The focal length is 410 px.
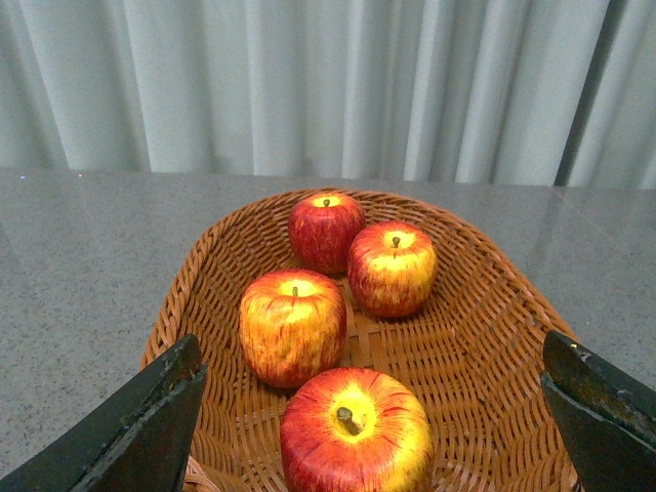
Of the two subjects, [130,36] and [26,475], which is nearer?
[26,475]

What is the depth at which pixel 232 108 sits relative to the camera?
635 millimetres

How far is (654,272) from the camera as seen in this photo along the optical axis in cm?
42.6

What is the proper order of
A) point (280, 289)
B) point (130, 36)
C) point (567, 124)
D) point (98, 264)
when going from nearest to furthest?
1. point (280, 289)
2. point (98, 264)
3. point (130, 36)
4. point (567, 124)

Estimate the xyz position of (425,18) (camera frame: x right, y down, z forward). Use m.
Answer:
(0.131, -0.311, 0.541)

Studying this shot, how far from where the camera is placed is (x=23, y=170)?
0.657 meters

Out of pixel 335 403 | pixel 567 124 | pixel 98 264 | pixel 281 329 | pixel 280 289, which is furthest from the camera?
pixel 567 124

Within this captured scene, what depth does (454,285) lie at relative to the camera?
0.339 m

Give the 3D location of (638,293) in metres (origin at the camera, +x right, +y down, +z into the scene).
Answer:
(0.300, 0.040, 0.391)

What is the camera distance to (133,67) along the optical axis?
0.593 meters

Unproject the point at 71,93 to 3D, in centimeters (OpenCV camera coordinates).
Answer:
(-37.8, -23.3, 59.6)

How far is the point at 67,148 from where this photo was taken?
638 mm

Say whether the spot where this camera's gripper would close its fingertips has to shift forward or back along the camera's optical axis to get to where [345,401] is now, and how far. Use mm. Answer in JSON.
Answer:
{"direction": "forward", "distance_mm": 81}

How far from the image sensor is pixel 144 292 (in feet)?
1.228

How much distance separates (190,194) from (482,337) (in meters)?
0.447

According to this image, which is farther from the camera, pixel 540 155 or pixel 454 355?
pixel 540 155

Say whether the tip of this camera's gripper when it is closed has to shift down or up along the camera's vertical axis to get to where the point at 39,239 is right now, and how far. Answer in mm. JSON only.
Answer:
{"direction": "up", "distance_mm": 36}

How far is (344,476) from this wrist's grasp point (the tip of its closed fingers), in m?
0.085

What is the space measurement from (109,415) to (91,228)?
48.3cm

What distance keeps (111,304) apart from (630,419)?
0.377 metres

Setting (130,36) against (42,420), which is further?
(130,36)

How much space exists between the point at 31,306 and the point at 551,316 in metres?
0.409

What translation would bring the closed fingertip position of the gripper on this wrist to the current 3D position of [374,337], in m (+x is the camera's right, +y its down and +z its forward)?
(0.027, 0.044, 0.211)

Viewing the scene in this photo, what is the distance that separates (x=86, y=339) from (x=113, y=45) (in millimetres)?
482

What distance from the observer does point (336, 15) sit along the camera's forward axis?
55.6cm

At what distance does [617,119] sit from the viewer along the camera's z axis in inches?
24.21
